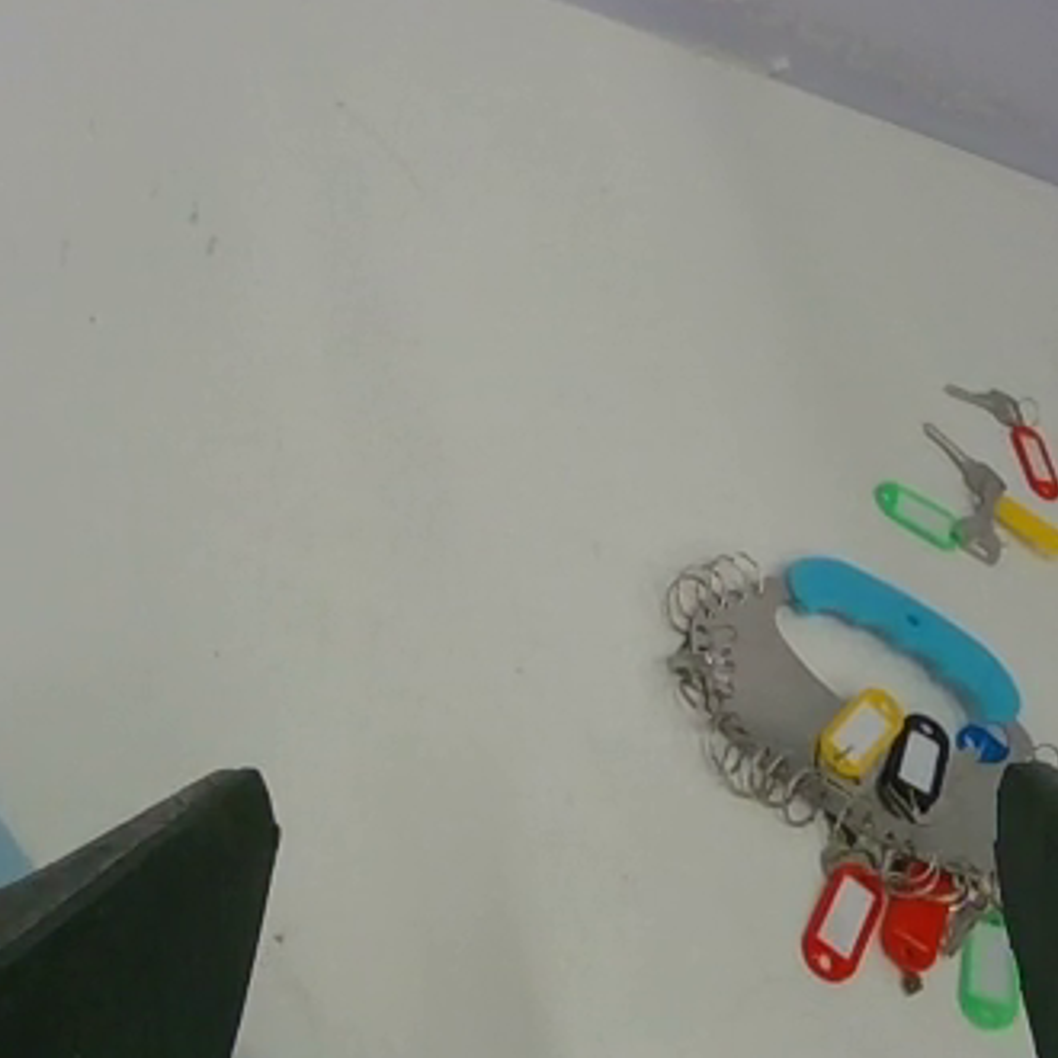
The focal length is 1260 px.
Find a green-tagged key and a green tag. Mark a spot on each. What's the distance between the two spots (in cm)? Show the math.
Green-tagged key: pixel (902, 504), depth ≈ 58.7 cm
Green tag: pixel (989, 976), depth ≈ 46.2 cm
Offset in the image plane ≈ 18.7 cm
Depth offset = 58.7 − 46.2 = 12.5 cm
Total distance = √(offset in the image plane² + depth offset²) = √(18.7² + 12.5²) = 22.5 cm
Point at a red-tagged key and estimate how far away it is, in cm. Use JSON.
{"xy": [854, 896], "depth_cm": 45.1}
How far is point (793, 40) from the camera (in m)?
0.759
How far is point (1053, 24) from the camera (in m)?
0.785
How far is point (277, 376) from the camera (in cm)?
45.0
